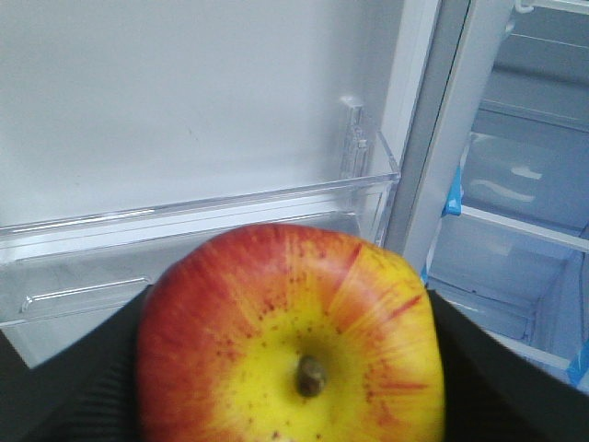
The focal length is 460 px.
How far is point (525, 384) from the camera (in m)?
0.07
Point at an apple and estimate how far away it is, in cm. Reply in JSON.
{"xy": [287, 331], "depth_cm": 8.7}
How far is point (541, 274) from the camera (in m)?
1.05
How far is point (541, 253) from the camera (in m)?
1.02
